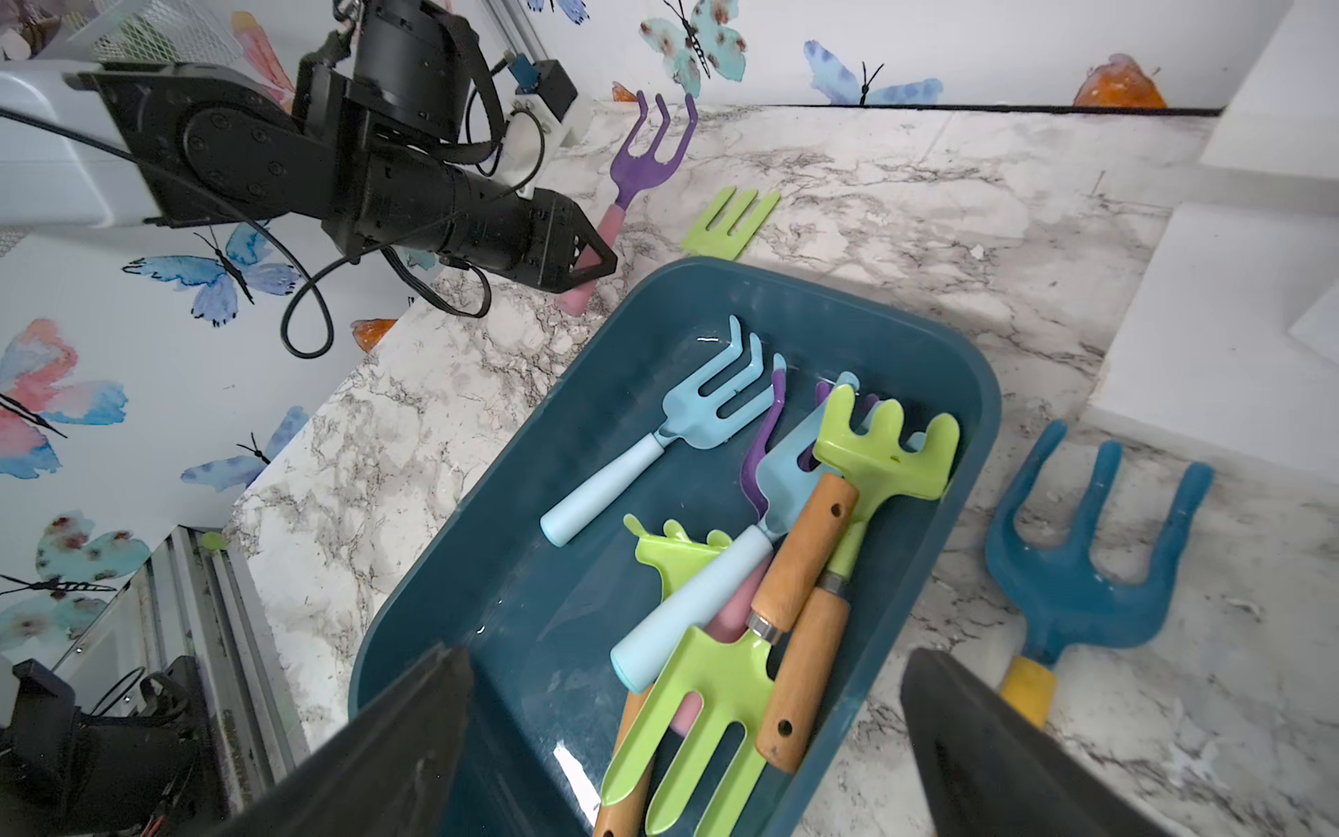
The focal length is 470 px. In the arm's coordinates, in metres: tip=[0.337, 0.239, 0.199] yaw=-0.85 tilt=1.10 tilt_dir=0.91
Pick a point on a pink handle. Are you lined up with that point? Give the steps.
Pink handle: pixel (727, 626)
Where the gripper would land, going straight down: (795, 726)
Gap right in the picture ≈ -0.027 m
Gap up in the picture ≈ 0.041 m
Picture right, in the arm's axes = (cos(yaw), sin(yaw)) = (cos(-0.85), sin(-0.85)) = (0.660, -0.751)
Picture up, in the arm's axes = (-sin(yaw), cos(yaw)) = (0.751, 0.660)
Move = gap right × picture right + gap up × picture up = -0.027 × (0.660, -0.751) + 0.041 × (0.751, 0.660) = (0.013, 0.047) m
New position = tip + move = (0.337, 0.239) + (0.013, 0.047) = (0.350, 0.286) m
Distance to move = √(0.013² + 0.047²) = 0.049 m
Lined up (within 0.02 m)? 0.049 ≥ 0.02, so no
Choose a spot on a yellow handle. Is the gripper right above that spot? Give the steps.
Yellow handle: pixel (1029, 681)
Where the gripper would land, going straight down: (795, 726)
Gap right in the picture ≈ 0.102 m
Gap up in the picture ≈ 0.015 m
Picture right, in the arm's axes = (cos(yaw), sin(yaw)) = (cos(-0.85), sin(-0.85)) = (0.660, -0.751)
Picture up, in the arm's axes = (-sin(yaw), cos(yaw)) = (0.751, 0.660)
Move = gap right × picture right + gap up × picture up = 0.102 × (0.660, -0.751) + 0.015 × (0.751, 0.660) = (0.079, -0.067) m
New position = tip + move = (0.337, 0.239) + (0.079, -0.067) = (0.416, 0.172) m
Distance to move = √(0.079² + (-0.067)²) = 0.104 m
Lined up (within 0.02 m)? 0.104 ≥ 0.02, so no
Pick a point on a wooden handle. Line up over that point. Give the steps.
Wooden handle: pixel (797, 565)
Where the gripper would land, going straight down: (795, 726)
Gap right in the picture ≈ 0.013 m
Gap up in the picture ≈ 0.065 m
Picture right, in the arm's axes = (cos(yaw), sin(yaw)) = (cos(-0.85), sin(-0.85)) = (0.660, -0.751)
Picture up, in the arm's axes = (-sin(yaw), cos(yaw)) = (0.751, 0.660)
Move = gap right × picture right + gap up × picture up = 0.013 × (0.660, -0.751) + 0.065 × (0.751, 0.660) = (0.057, 0.033) m
New position = tip + move = (0.337, 0.239) + (0.057, 0.033) = (0.394, 0.272) m
Distance to move = √(0.057² + 0.033²) = 0.066 m
Lined up before the move (within 0.02 m)? 0.066 ≥ 0.02, so no
